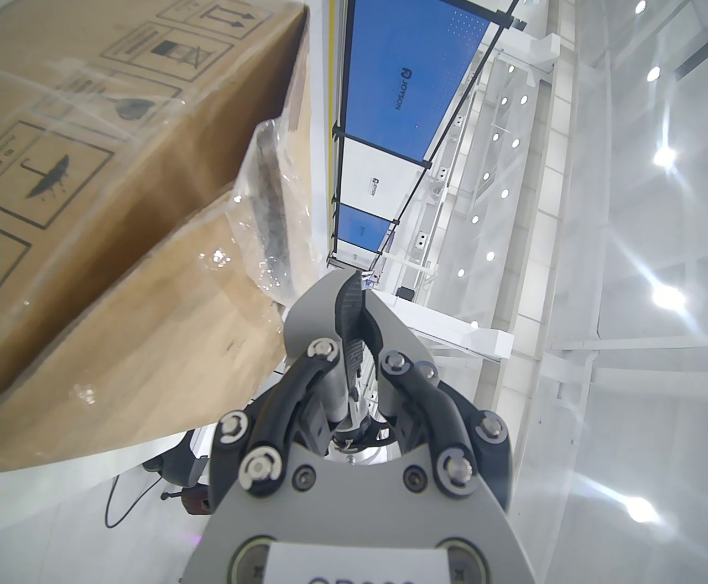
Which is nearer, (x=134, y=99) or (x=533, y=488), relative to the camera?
(x=134, y=99)

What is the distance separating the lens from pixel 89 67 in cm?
9.5

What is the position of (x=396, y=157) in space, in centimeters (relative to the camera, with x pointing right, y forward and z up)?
(39.8, 298.6, 153.8)

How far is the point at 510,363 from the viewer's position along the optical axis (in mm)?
7612

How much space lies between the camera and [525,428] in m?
7.310

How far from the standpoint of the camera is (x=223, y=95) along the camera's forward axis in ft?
0.353

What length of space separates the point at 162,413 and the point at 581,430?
8.728 m

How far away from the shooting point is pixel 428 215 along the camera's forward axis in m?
8.998

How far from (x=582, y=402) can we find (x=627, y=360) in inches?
59.15

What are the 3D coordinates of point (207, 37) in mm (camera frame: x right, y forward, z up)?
(-71, 112, 116)

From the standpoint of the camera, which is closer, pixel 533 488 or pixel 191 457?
pixel 191 457

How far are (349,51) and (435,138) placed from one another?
107.9cm

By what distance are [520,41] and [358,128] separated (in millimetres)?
8818

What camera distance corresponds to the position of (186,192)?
0.109 metres

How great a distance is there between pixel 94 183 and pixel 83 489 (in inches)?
18.66

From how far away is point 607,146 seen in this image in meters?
6.947

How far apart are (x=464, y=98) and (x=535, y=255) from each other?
23.831 feet

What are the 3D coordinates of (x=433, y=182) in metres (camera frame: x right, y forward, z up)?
(2.463, 8.929, 3.720)

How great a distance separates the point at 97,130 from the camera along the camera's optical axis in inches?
3.38

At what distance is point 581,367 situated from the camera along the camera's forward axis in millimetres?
6800

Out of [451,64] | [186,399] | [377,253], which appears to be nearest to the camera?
[186,399]

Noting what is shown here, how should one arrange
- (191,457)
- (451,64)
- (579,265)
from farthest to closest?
(579,265) → (451,64) → (191,457)

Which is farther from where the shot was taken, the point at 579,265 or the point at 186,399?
the point at 579,265
